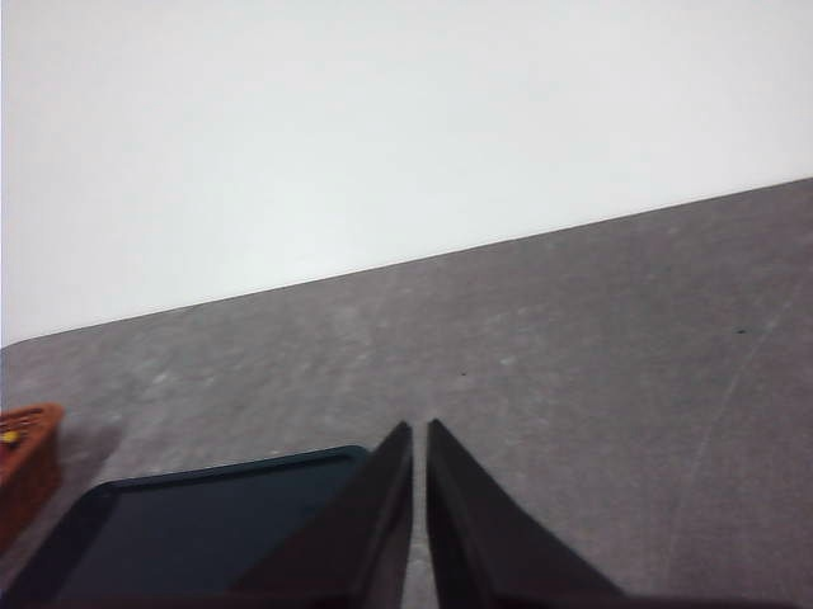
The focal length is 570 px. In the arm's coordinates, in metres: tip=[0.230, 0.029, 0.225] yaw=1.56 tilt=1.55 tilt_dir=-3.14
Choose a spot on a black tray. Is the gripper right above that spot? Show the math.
Black tray: pixel (191, 533)
Where the gripper would land: below the image
Offset right in the image: about -0.234 m
Offset up in the image: about 0.221 m
Image right, in the arm's axes = (cos(yaw), sin(yaw)) = (cos(1.56), sin(1.56)) = (0.011, 1.000)
Image up, in the arm's axes = (-sin(yaw), cos(yaw)) = (-1.000, 0.011)
Move = offset right * image right + offset up * image up = -0.234 * (0.011, 1.000) + 0.221 * (-1.000, 0.011) = (-0.224, -0.232) m
Target = tip + move = (0.230, 0.029) + (-0.224, -0.232) = (0.006, -0.203) m
Length of the move = sqrt((-0.224)^2 + (-0.232)^2) = 0.322 m
Lined up (within 0.02 m)? 0.322 >= 0.02, so no
